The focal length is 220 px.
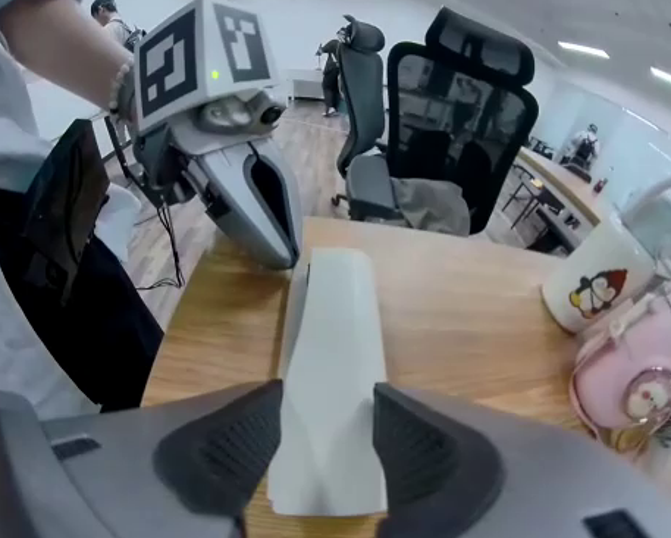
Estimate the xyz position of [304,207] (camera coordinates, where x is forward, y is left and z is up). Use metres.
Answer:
(1.560, 0.224, 0.445)

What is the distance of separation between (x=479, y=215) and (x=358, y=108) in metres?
0.74

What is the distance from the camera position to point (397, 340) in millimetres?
166

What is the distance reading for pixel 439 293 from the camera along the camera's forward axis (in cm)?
20.3

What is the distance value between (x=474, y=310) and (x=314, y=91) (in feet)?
15.50

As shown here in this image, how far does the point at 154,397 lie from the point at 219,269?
0.12 meters

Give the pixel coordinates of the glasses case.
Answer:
[335,324]

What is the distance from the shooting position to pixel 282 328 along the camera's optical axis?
0.530 feet

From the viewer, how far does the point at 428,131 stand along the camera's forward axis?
595 mm

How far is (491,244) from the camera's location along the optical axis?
10.61 inches

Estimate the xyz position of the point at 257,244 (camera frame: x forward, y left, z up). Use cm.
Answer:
(15.9, 5.8, 1.8)

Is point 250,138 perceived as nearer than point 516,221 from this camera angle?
Yes

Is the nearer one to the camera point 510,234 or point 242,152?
point 242,152

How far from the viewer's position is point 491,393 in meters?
0.14

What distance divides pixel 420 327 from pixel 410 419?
11.5 cm

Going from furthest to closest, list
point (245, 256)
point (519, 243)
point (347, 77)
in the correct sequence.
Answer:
point (519, 243) > point (347, 77) > point (245, 256)

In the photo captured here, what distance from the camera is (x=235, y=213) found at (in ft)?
0.46

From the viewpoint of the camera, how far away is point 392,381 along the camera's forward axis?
0.475 feet
